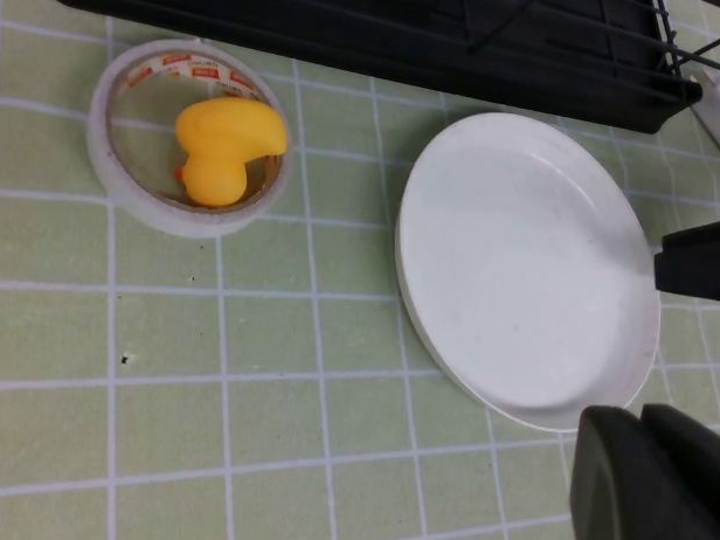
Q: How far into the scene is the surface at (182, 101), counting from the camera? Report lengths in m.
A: about 0.364 meters
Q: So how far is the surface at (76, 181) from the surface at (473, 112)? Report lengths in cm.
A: about 25.4 centimeters
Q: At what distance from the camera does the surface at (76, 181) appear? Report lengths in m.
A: about 0.325 meters
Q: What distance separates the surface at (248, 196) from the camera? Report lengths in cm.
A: about 35.4 centimeters
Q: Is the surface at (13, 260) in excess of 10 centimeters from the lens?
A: yep
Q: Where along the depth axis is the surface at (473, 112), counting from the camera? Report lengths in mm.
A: about 464 millimeters
